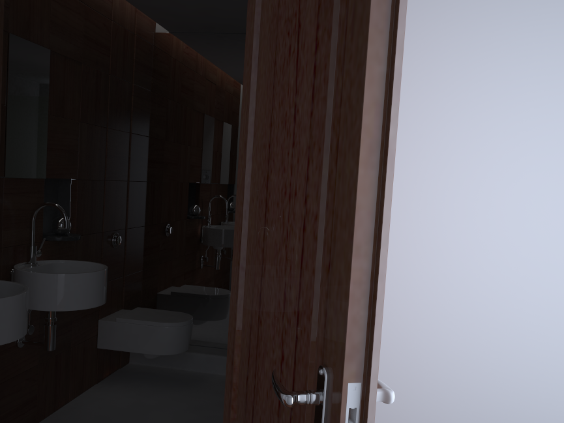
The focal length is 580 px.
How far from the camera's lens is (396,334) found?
1.25 meters

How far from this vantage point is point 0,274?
8.54 feet

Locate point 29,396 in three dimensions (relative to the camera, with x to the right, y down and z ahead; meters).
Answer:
(-1.27, 0.93, 2.88)

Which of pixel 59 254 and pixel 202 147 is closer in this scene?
pixel 59 254

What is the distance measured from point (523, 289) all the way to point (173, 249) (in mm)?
3169

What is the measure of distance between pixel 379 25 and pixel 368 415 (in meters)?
0.40

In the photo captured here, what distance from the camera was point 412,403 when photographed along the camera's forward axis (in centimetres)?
125

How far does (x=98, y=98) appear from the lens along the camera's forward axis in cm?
338

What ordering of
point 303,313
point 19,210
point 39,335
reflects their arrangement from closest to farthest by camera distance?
point 303,313, point 19,210, point 39,335

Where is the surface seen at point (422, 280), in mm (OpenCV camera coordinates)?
(301, 148, 1239)

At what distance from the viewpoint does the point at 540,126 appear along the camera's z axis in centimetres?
119

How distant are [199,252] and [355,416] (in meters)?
3.52

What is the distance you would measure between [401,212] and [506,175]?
8.9 inches

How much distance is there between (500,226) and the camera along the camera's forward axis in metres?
1.21

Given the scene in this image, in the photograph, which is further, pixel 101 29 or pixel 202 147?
pixel 202 147

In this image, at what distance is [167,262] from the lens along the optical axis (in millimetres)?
4115

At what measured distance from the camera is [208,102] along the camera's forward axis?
402 centimetres

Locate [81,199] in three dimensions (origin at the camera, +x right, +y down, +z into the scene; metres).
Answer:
(-1.13, -0.07, 3.26)

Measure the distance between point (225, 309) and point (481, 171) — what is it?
10.0 feet

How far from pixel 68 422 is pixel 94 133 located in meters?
1.60

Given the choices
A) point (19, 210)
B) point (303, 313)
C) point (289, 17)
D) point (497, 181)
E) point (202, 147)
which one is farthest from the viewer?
point (202, 147)

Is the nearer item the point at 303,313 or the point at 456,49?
the point at 303,313

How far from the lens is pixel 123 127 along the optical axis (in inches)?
146
